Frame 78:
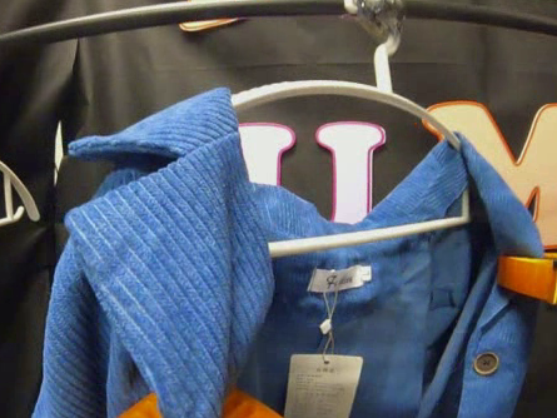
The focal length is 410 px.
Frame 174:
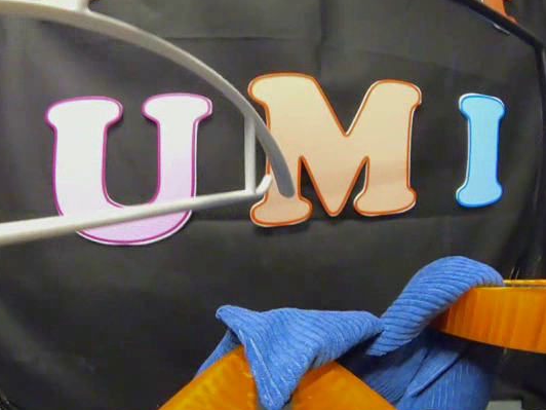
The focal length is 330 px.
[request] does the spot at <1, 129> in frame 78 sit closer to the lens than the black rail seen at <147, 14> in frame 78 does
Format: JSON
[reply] {"answer": false}
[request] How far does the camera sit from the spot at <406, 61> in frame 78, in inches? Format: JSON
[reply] {"answer_in": 25.7}
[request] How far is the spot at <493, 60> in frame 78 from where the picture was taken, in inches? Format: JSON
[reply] {"answer_in": 24.6}
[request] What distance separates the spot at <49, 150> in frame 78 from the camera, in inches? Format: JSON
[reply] {"answer_in": 27.5}
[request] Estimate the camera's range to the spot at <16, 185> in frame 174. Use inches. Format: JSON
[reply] {"answer_in": 18.8}
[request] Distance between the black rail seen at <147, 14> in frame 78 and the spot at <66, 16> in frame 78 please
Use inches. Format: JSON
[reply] {"answer_in": 26.6}
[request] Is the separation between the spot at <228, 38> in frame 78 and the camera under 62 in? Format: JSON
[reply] {"answer": true}
